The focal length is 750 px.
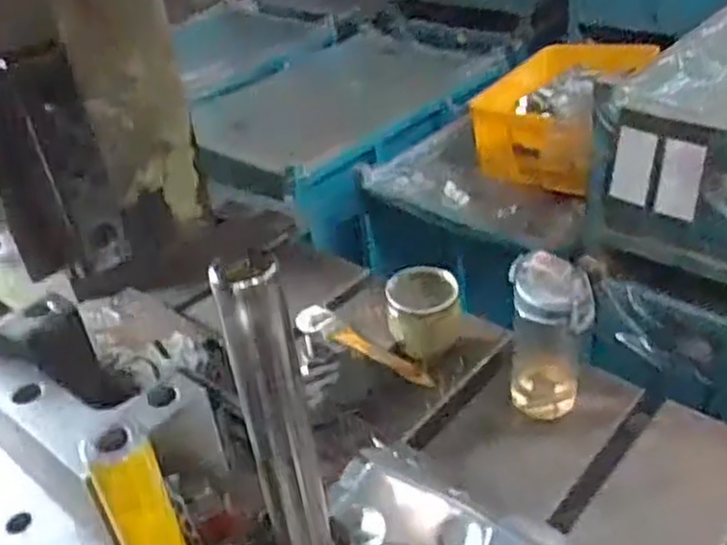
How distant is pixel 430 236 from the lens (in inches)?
84.37

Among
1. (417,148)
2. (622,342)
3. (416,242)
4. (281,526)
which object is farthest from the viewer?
(417,148)

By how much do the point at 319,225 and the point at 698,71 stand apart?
44.82 inches

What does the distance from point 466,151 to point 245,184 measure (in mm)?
685

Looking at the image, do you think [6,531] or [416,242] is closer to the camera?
[6,531]

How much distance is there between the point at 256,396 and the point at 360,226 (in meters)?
1.942

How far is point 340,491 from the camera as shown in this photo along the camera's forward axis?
0.651 metres

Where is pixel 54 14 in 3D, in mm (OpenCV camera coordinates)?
(-387, -322, 935)

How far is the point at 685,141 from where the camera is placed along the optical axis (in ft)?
4.850

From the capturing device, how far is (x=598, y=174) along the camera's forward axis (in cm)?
165.1

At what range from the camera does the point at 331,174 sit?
2247mm

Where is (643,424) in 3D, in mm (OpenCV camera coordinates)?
(298, 162, 797)

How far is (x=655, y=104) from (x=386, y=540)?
147.0 cm

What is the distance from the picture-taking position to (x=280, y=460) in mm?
389

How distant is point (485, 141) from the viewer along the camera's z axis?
2.202 m

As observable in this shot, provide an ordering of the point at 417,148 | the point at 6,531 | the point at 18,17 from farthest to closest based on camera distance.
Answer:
the point at 417,148 → the point at 18,17 → the point at 6,531

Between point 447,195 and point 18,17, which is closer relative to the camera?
point 18,17

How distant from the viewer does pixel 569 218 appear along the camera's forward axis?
6.484 feet

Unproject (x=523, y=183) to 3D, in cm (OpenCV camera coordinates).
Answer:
(45.0, -25.0, 210.7)

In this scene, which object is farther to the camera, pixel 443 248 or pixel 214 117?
pixel 214 117

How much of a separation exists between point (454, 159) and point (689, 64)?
0.709m

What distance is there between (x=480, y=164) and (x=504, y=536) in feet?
5.647

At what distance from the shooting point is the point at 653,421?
0.797 m
